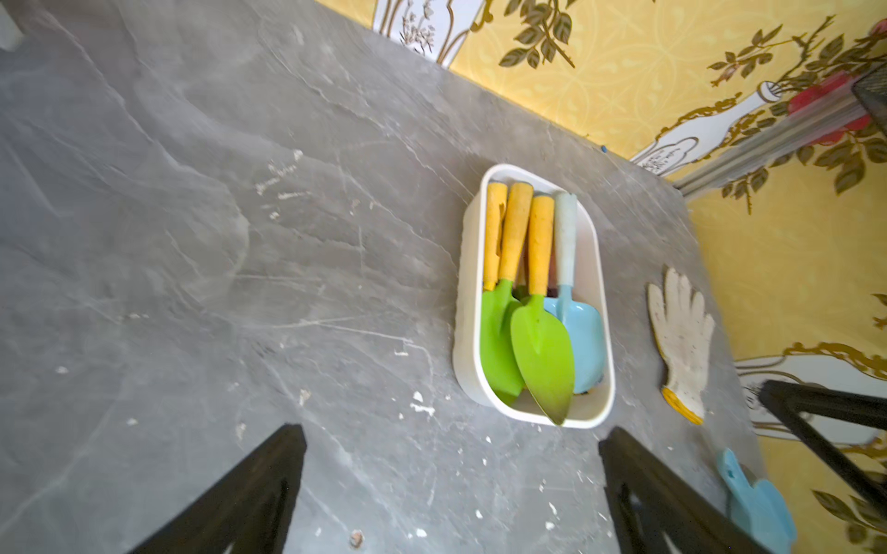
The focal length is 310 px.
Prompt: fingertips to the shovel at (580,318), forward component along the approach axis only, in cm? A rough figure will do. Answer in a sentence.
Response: Along where the gripper points, the separation between its tips and the shovel at (580,318) is 21 centimetres.

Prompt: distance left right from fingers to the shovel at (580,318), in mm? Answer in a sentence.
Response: Centering the tool tip on the shovel at (580,318) calls for a sideways translation of 145 millimetres to the right.

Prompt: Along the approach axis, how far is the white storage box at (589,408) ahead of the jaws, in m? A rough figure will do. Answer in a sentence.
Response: Moving straight along its axis, the tool tip reaches the level of the white storage box at (589,408) after 0.14 metres.

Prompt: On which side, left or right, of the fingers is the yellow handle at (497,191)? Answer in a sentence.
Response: The lateral correction needed for the yellow handle at (497,191) is to the right.

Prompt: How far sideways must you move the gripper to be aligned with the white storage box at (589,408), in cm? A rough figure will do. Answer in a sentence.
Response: The left-right offset of the white storage box at (589,408) with respect to the end effector is 14 centimetres to the right.

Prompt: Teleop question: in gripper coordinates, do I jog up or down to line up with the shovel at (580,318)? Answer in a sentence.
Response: To aim directly at the shovel at (580,318), the end effector must shift, in its own frame, down.

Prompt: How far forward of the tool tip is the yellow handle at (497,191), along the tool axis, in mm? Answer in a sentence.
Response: Counting only the direction the gripper points, the yellow handle at (497,191) is ahead of the jaw tips by 262 millimetres.

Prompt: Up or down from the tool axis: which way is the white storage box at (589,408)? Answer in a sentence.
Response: In the end effector's frame, the vertical direction toward the white storage box at (589,408) is down.

